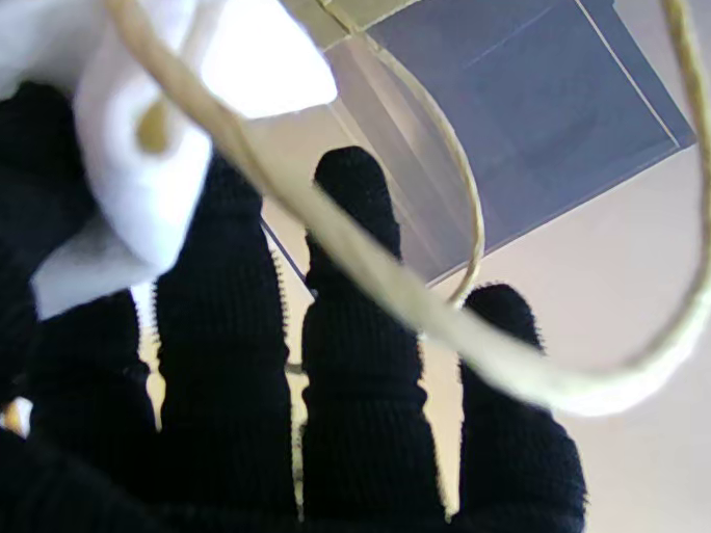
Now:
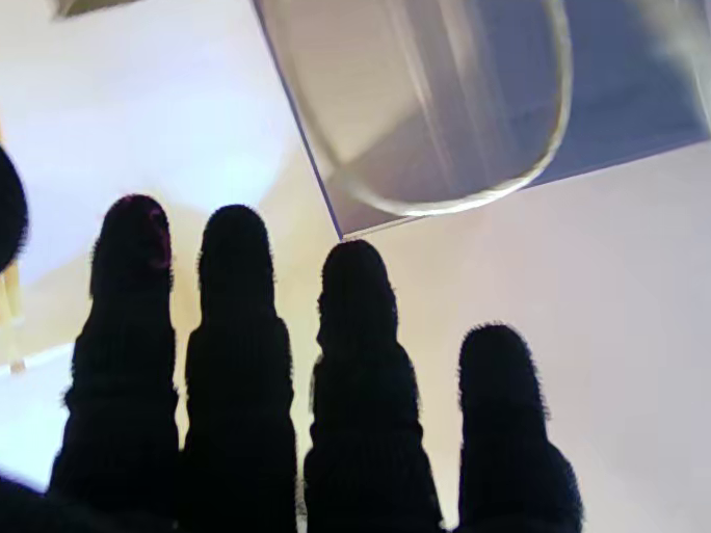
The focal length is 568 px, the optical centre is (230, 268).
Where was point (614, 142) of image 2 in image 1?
[585, 177]
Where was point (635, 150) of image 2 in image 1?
[608, 179]
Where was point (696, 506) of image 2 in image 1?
out of view
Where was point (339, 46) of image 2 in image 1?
[289, 152]
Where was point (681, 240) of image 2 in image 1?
[687, 255]
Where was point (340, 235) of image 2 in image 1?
hidden
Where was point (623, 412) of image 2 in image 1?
[691, 448]
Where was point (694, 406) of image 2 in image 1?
out of view
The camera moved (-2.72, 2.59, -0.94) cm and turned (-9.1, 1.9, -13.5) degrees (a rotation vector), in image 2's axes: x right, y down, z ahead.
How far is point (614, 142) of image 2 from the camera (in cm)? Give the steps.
Match in image 1: (585, 177)
Lens distortion: small
With the camera's turn undone = (585, 177) rotated by (9.1, -1.9, 13.5) degrees = (590, 171)
Shift in y = 171 - 142 = 29 px
Pixels from centre = 171 - 268 = -97 px
Depth = (focal length * move down - pixels from centre * move ahead) / shift = (568 * 2.59 - (-97) * (-0.94)) / 29 = (1471.12 - 91.18) / 29 = 1379.94 / 29 = 47.6 cm
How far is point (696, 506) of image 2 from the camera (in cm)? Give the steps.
Match in image 1: out of view, so can't triangulate
Depth by eye ~ 52.1 cm
